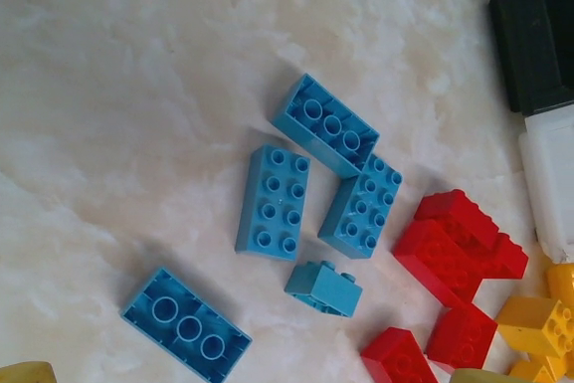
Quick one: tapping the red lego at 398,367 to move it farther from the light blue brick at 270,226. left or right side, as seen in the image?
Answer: Left
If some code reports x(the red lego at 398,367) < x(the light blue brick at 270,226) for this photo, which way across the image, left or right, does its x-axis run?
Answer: Left
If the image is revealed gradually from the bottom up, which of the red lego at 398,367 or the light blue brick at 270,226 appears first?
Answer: The red lego
